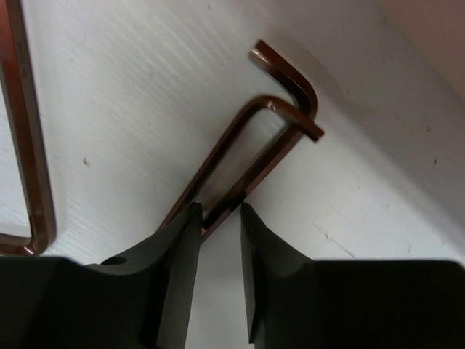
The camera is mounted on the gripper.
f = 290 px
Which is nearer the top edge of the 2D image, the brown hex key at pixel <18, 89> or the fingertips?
the brown hex key at pixel <18, 89>
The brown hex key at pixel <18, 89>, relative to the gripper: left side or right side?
left
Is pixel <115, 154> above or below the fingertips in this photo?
above
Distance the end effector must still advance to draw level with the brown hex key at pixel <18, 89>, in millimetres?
29
